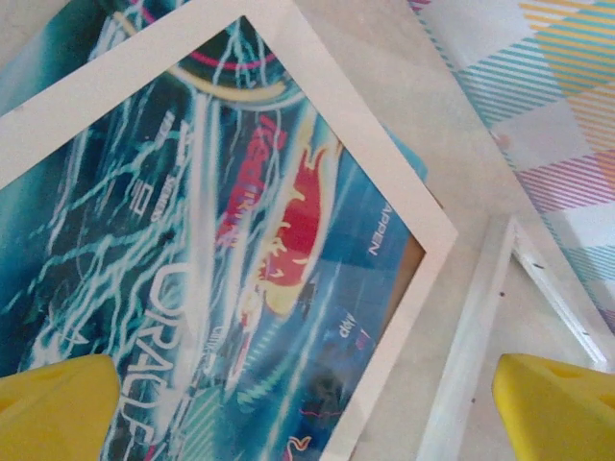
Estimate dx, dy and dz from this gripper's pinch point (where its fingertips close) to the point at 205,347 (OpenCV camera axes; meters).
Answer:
(-0.060, 0.035, 0.135)

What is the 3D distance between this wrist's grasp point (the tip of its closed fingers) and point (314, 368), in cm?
19.2

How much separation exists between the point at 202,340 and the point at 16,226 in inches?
4.48

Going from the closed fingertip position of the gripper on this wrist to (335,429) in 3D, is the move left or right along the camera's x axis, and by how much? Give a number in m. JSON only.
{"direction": "right", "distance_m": 0.024}

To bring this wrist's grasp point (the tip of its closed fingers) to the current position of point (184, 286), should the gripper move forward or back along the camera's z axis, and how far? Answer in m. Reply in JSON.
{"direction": "forward", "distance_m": 0.132}

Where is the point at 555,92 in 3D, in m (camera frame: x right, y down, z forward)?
(0.291, -0.160, 0.428)

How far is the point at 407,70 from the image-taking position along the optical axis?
1.266 feet

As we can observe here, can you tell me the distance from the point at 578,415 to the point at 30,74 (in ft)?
0.825

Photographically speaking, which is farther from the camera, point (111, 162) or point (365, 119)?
point (365, 119)

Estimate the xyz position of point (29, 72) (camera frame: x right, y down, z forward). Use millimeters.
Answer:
(-139, -81, 190)

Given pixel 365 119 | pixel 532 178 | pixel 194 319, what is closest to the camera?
pixel 194 319

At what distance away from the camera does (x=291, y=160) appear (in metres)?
0.282

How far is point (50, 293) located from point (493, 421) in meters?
0.439

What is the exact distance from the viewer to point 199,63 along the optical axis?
0.246 metres

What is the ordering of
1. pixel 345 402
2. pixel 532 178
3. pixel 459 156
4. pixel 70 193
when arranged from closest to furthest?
1. pixel 70 193
2. pixel 345 402
3. pixel 459 156
4. pixel 532 178

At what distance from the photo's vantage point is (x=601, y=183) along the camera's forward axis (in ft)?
1.598

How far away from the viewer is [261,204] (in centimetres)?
26.3

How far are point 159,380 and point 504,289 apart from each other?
403mm

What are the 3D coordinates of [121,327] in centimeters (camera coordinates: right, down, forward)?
(-9.7, 5.1, 20.2)

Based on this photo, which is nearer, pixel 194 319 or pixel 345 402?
pixel 194 319

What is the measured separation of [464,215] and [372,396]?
8.90 inches

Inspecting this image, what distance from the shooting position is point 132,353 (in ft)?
0.669

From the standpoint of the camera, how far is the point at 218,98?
0.825ft

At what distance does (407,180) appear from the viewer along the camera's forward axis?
1.180ft

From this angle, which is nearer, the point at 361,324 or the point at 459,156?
the point at 361,324

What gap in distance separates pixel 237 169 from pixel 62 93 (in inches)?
4.16

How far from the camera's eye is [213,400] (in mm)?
228
